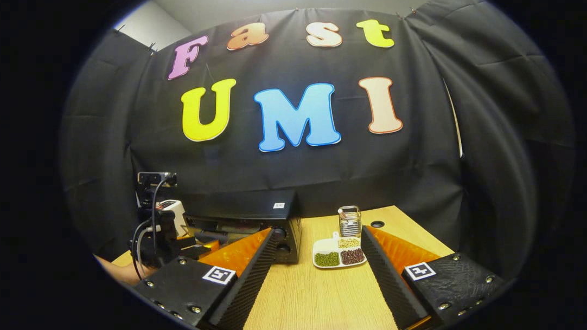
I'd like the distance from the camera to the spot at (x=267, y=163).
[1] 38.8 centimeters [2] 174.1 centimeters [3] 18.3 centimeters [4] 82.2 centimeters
4
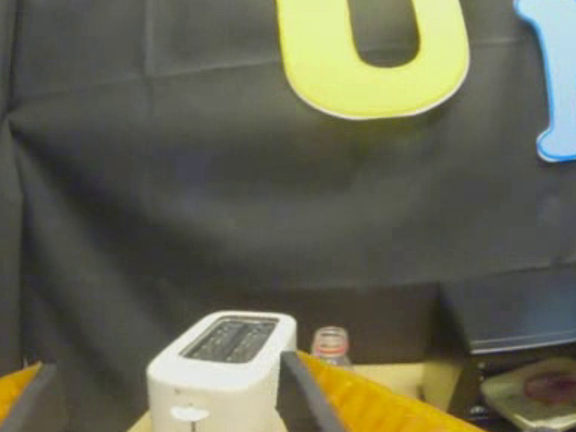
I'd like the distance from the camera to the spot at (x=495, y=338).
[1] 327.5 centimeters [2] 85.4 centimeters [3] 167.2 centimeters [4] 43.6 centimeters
4
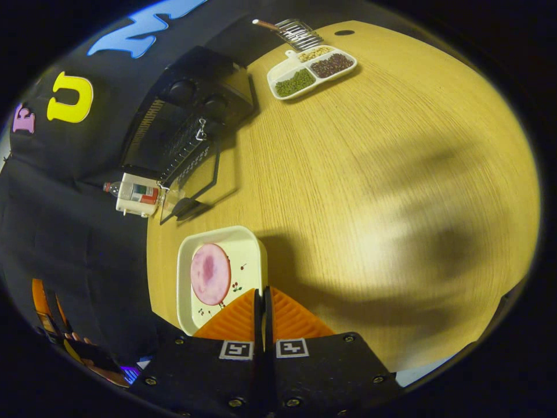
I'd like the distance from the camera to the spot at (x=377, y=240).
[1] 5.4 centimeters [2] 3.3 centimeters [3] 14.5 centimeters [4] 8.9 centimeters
3
